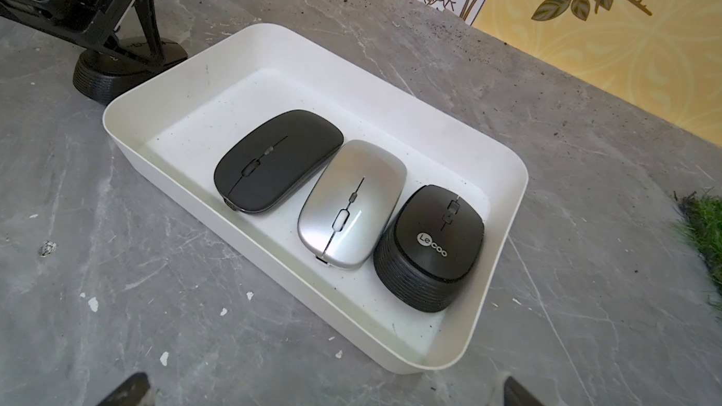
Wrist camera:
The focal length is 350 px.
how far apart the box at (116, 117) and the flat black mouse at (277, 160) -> Best guess: 122 millimeters.
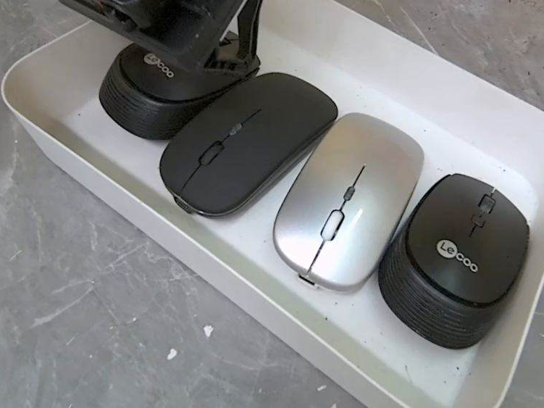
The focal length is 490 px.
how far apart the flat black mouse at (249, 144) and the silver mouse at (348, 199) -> Best guess: 63 millimeters.
